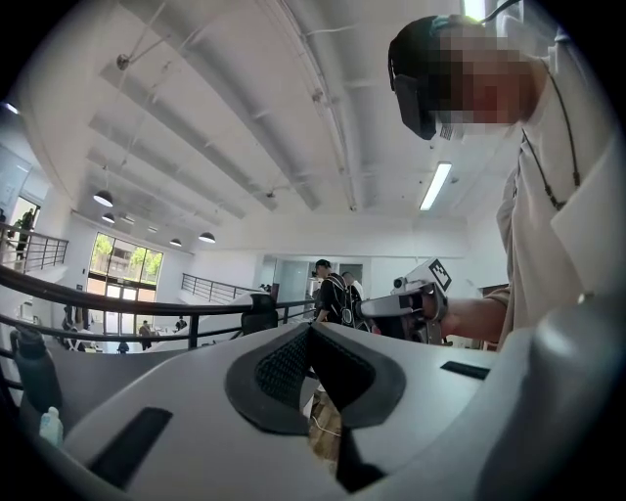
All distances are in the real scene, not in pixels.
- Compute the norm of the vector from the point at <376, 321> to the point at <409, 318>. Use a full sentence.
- The point at <376, 321> and the point at <409, 318> sit about 5.9 centimeters from each other.
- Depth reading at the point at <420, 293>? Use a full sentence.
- The depth at the point at <420, 293> is 20.7 centimeters.
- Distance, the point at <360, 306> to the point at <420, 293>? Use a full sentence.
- A string stretched from the point at <360, 306> to the point at <420, 293> would measure 10.6 centimeters.
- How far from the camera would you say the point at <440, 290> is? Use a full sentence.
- Relative to the camera, the point at <440, 290> sits at a depth of 19.9 centimeters.
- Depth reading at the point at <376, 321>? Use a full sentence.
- The distance from the camera to the point at <376, 321> is 22.7 centimeters.
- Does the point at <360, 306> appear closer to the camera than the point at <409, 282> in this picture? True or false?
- true
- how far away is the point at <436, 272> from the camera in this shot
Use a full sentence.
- The point at <436, 272> appears at a camera distance of 21.9 centimeters.
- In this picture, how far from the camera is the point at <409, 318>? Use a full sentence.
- The estimated depth of the point at <409, 318> from the camera is 21.4 centimeters.
